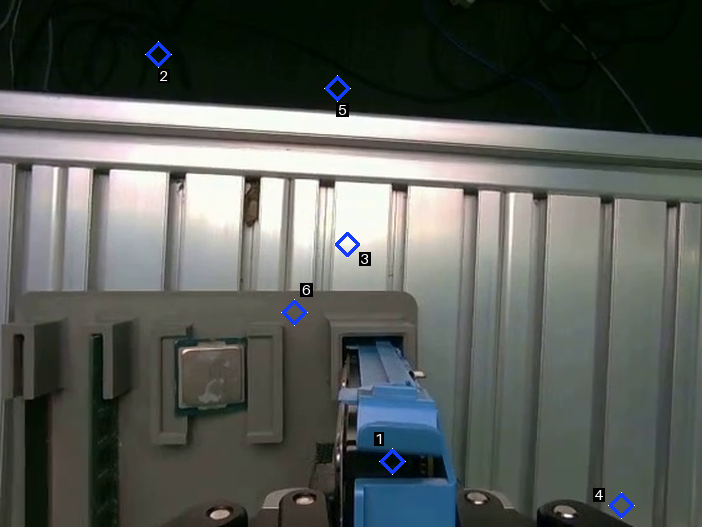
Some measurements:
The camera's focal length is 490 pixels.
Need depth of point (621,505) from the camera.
0.274 m
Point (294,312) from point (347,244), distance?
0.047 m
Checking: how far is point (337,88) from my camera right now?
1.120 m
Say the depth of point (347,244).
0.270 m
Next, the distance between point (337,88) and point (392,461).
1.102 m
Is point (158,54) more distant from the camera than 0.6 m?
Yes
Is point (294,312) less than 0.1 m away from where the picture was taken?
No
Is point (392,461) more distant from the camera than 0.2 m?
No
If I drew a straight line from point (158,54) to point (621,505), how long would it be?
1.181 m
